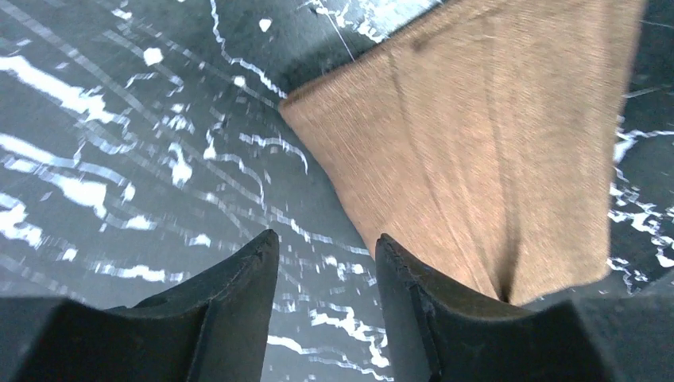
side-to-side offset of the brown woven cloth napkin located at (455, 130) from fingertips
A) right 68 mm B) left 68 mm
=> A
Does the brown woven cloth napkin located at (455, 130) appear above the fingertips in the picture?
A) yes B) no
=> A
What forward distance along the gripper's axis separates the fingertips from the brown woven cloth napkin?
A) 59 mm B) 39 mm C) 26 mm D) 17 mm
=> A
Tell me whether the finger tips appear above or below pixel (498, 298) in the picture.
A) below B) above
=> B
